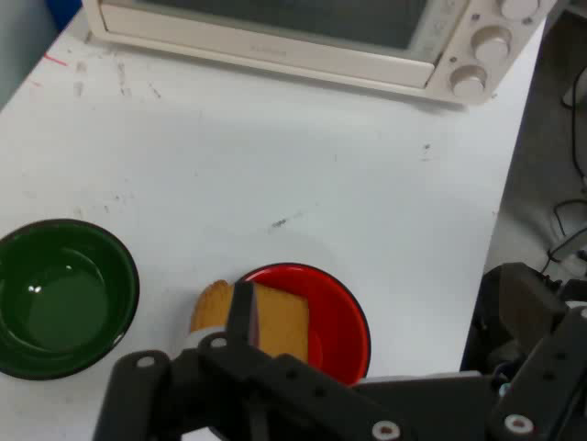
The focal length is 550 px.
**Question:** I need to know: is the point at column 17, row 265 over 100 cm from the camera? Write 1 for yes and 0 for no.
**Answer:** 0

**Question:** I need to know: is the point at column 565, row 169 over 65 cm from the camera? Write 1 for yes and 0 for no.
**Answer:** 1

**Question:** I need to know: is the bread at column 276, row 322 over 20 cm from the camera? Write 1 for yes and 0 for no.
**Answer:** 1

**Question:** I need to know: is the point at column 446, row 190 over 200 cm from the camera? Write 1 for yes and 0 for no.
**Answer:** 0

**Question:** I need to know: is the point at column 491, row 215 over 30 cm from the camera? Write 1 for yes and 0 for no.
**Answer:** 1

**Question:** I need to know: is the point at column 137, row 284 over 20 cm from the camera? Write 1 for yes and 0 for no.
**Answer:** 1

